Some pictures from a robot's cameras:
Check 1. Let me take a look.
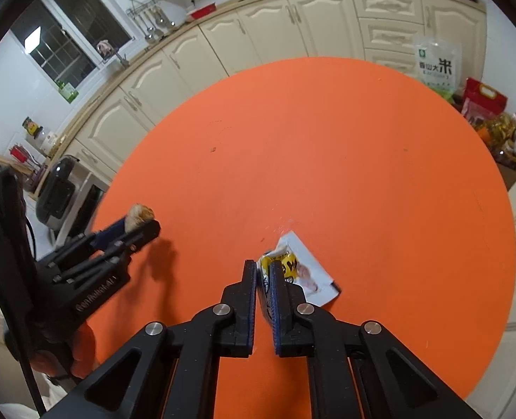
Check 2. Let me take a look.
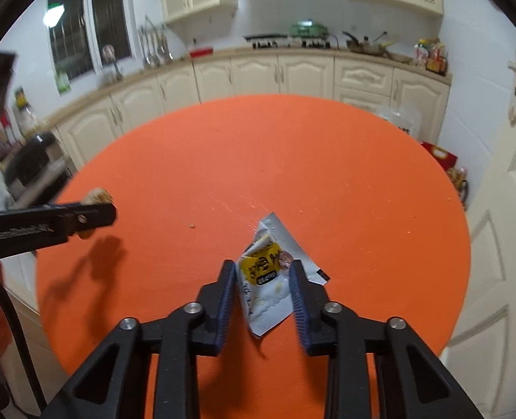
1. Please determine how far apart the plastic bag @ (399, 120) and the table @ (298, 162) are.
55.9 inches
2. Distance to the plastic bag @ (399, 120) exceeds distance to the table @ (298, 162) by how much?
36.4 inches
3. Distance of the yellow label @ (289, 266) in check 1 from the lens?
5.3 inches
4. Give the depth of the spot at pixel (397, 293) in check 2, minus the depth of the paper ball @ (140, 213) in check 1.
-3.6 inches
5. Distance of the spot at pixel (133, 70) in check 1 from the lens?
45.3 inches
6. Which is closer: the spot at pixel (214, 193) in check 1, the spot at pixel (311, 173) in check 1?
the spot at pixel (311, 173) in check 1
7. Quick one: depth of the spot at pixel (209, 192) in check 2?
8.4 inches
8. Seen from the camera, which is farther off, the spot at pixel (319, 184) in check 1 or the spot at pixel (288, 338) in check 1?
the spot at pixel (319, 184) in check 1
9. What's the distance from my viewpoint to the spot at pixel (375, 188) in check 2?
7.7 inches
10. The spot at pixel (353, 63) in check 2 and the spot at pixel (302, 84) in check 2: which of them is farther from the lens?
the spot at pixel (302, 84) in check 2
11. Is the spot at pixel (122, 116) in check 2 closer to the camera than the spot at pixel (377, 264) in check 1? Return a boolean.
false
